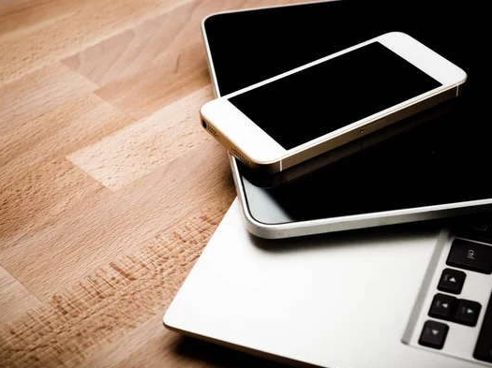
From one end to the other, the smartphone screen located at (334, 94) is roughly 88 mm.
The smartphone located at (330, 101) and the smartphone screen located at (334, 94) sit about 6 mm from each other.
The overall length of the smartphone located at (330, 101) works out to 121 mm.
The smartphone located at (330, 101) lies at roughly 428 mm from the camera.
